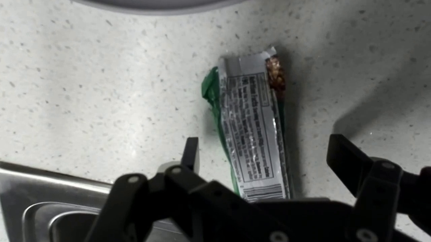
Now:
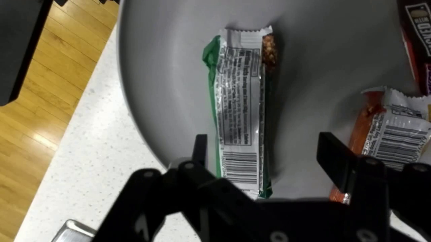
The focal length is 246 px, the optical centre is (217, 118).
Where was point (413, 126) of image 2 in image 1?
out of view
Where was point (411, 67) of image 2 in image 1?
out of view
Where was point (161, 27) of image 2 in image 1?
out of view
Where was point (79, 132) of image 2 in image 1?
out of view
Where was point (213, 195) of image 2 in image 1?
on the gripper
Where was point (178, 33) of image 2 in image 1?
out of view
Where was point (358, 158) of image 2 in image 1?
on the gripper
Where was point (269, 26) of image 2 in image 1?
moved
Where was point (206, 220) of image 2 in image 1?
on the gripper
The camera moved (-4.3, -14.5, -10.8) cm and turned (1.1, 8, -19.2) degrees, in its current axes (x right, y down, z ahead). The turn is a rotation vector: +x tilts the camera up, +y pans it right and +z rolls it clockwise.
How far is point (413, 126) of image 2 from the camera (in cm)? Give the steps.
In image 1: out of view, so can't triangulate
Estimated depth ≈ 15.5 cm
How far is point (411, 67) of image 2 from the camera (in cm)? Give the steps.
In image 1: out of view, so can't triangulate
Estimated depth ≈ 16.0 cm
